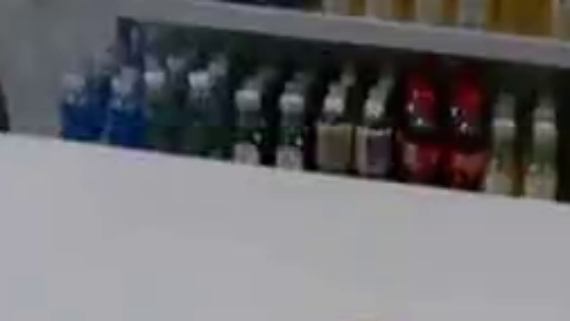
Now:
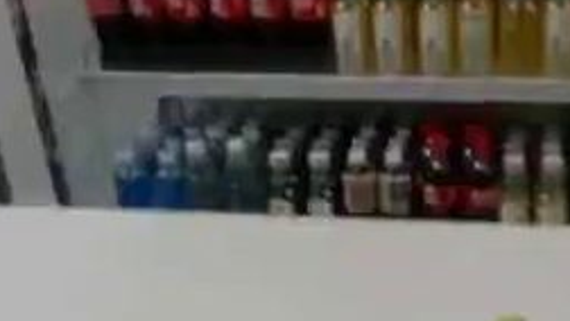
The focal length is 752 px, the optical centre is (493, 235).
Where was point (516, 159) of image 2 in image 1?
[507, 124]
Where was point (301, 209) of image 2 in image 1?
[269, 157]
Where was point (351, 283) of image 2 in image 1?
[333, 255]
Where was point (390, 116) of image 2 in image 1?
[373, 64]
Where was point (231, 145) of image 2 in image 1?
[195, 80]
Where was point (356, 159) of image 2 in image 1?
[332, 108]
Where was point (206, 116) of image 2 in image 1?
[169, 44]
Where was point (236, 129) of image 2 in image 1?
[201, 63]
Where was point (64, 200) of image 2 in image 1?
[1, 123]
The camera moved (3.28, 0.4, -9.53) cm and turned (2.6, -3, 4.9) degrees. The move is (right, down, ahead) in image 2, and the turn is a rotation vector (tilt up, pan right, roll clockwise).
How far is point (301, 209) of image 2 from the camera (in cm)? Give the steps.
Same point in image 1: (269, 157)
Lens distortion: small
Corrected for the turn = (269, 157) rotated by (-2.6, 3, -4.9) degrees = (308, 210)
Parallax in x = 308 - 301 = 7 px, too small to triangulate
Depth by eye ≈ 142.2 cm
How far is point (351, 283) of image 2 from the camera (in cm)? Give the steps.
Same point in image 1: (333, 255)
Lens distortion: small
Corrected for the turn = (333, 255) rotated by (-2.6, 3, -4.9) degrees = (377, 301)
Parallax in x = 377 - 351 = 26 px
Pixels from centre = 377 - 493 = -116 px
Depth = (focal length · move right - pixels from centre · move ahead) / parallax = (752 · 3.28 - (-116) · (-9.53)) / 26 = (2466.56 - 1105.48) / 26 = 1361.08 / 26 = 52.3 cm
